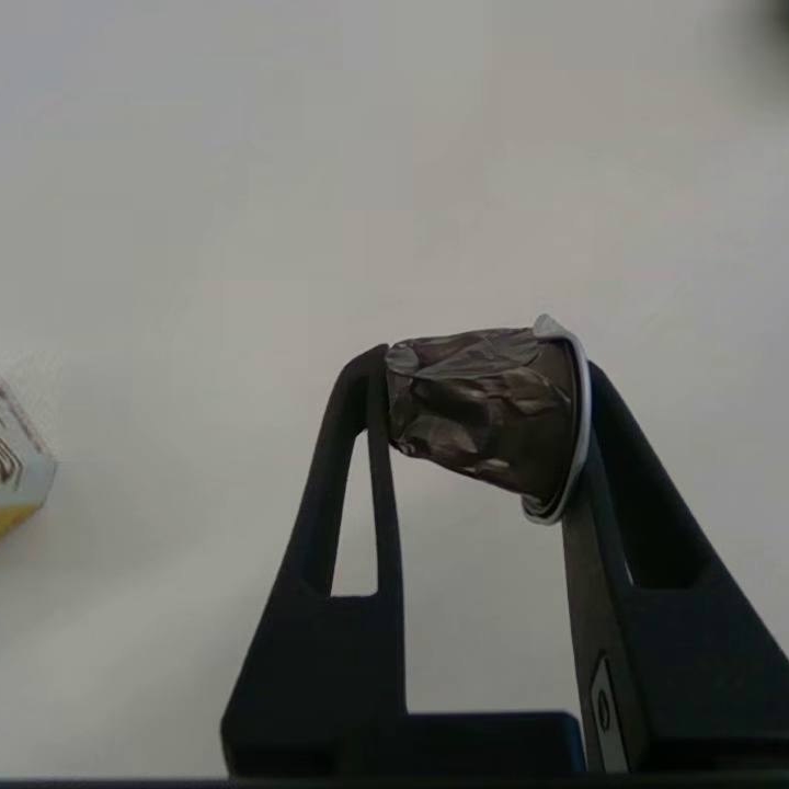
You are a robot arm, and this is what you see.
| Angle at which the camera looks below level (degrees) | 80° |
